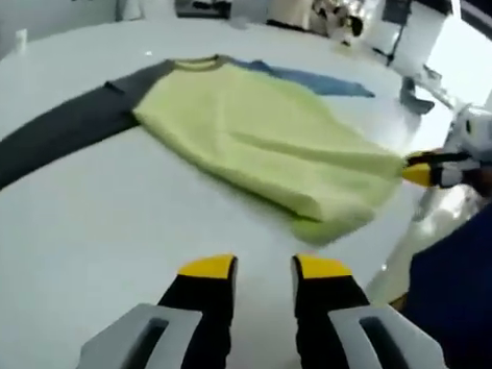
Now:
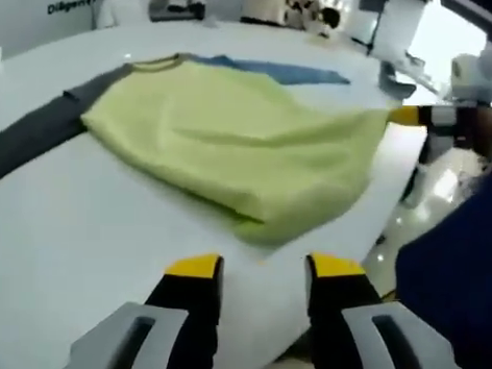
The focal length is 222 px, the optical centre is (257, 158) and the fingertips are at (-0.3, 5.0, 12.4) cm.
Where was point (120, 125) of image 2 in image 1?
[175, 123]
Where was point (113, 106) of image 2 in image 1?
[164, 103]
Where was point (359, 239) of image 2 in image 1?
[382, 245]
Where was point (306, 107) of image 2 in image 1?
[341, 120]
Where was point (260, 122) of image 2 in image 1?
[302, 131]
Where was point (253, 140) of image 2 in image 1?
[301, 148]
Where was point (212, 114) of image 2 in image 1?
[261, 120]
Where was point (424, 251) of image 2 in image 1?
[432, 261]
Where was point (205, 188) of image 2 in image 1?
[271, 191]
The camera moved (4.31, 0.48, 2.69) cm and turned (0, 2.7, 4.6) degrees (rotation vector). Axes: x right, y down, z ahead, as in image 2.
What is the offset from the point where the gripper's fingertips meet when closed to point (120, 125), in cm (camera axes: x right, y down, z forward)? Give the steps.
Same point in image 1: (175, 123)
Lens distortion: too large to triangulate
Estimated depth ≈ 20.9 cm
Right of the camera ≈ -15.1 cm
Down from the camera ≈ -3.6 cm
From the fingertips = (right, down, depth) - fingertips = (-15.1, -3.6, 20.9) - (-0.3, 5.0, 12.4) = (-14.8, -8.6, 8.5) cm
Between the fingers? no
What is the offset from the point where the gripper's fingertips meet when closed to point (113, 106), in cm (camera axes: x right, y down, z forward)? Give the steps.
Same point in image 1: (164, 103)
Lens distortion: too large to triangulate
Estimated depth ≈ 23.6 cm
Right of the camera ≈ -18.6 cm
Down from the camera ≈ -6.6 cm
From the fingertips = (right, down, depth) - fingertips = (-18.6, -6.6, 23.6) - (-0.3, 5.0, 12.4) = (-18.3, -11.6, 11.2) cm
Between the fingers? no
